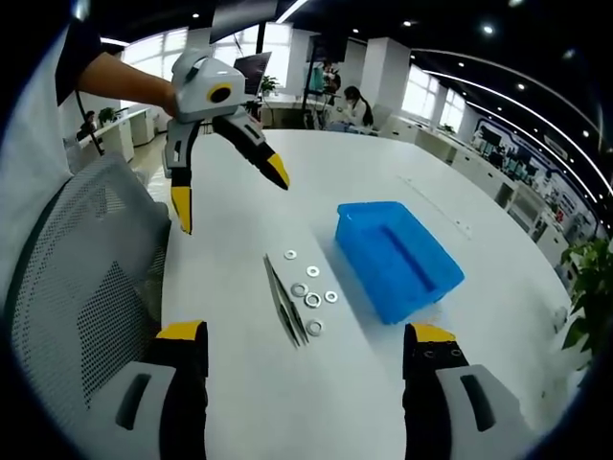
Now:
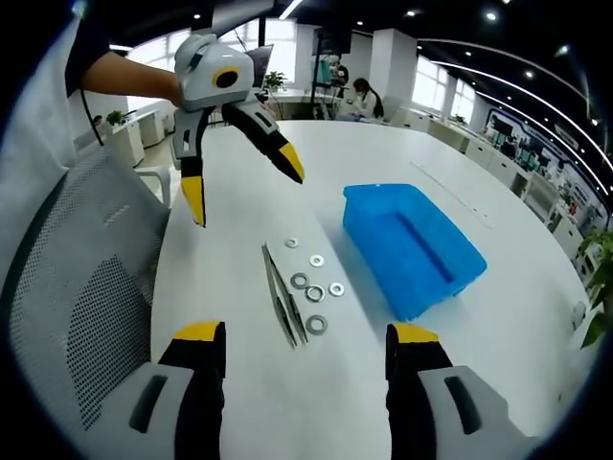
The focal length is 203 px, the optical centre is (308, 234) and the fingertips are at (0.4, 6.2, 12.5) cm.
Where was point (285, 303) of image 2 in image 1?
[287, 309]
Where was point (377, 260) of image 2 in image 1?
[366, 270]
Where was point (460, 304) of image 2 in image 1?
[440, 310]
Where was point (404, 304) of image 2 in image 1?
[389, 310]
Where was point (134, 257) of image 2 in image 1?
[136, 265]
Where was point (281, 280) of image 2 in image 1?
[282, 289]
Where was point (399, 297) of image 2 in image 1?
[385, 304]
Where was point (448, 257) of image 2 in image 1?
[430, 269]
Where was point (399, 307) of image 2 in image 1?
[385, 312]
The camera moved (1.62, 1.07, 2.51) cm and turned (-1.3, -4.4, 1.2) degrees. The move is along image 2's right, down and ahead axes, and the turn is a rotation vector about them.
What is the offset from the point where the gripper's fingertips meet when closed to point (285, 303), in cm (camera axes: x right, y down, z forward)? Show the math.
In image 1: (287, 309)
Lens distortion: small
Without the rotation = (287, 309) rotated by (1.3, 4.4, -1.2) degrees = (304, 304)
Disparity in x = 304 − 285 = 19 px
Pixels from centre = 304 − 308 = -4 px
Depth = (focal length × move right − pixels from centre × move ahead) / disparity = (203 × 1.62 − (-4) × 2.51) / 19 = (328.86 − (-10.04)) / 19 = 338.9 / 19 = 17.8 cm
Right of the camera ≈ -2.1 cm
Down from the camera ≈ 6.3 cm
From the fingertips = (right, down, depth) − fingertips = (-2.1, 6.3, 17.8) − (0.4, 6.2, 12.5) = (-2.5, 0.1, 5.3) cm
Between the fingers? no
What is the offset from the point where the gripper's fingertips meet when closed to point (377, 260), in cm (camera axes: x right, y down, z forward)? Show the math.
In image 1: (366, 270)
Lens distortion: small
Without the rotation = (366, 270) rotated by (1.3, 4.4, -1.2) degrees = (384, 265)
Disparity in x = 384 − 377 = 7 px, too small to triangulate
Estimated depth ≈ 19.8 cm
Right of the camera ≈ 7.1 cm
Down from the camera ≈ 2.6 cm
From the fingertips = (right, down, depth) − fingertips = (7.1, 2.6, 19.8) − (0.4, 6.2, 12.5) = (6.7, -3.6, 7.3) cm
Between the fingers? no
